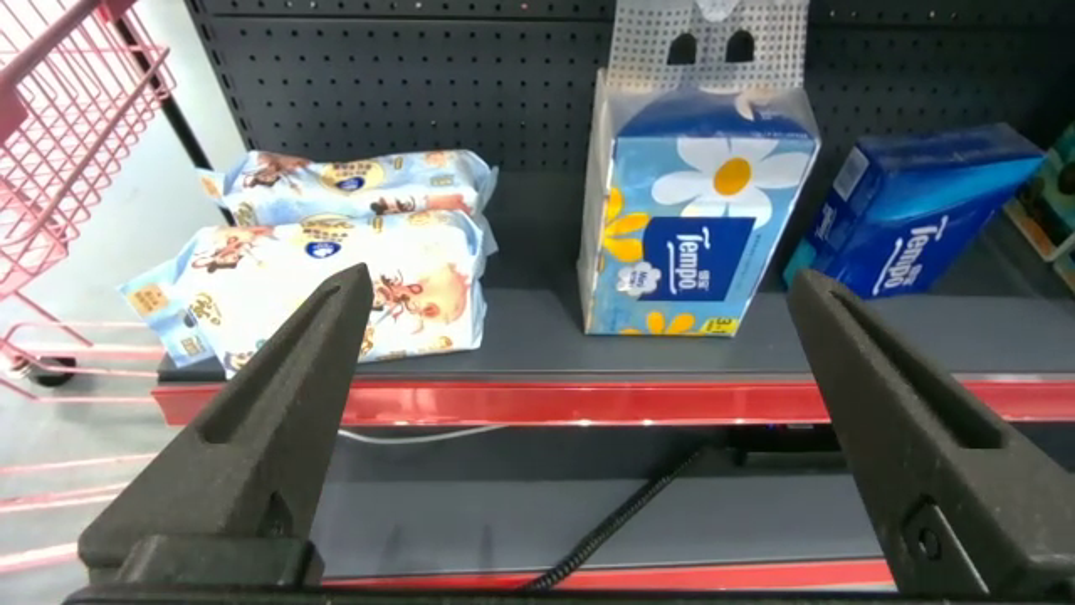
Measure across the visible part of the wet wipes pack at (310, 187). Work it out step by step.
True size ≈ 25.6 cm
Opposite edges: (204, 188), (494, 186)
Size in the image = √((494 − 204)² + (188 − 186)²) = 290 px
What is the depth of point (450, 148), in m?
0.621
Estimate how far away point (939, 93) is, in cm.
58.5
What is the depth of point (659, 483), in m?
0.804
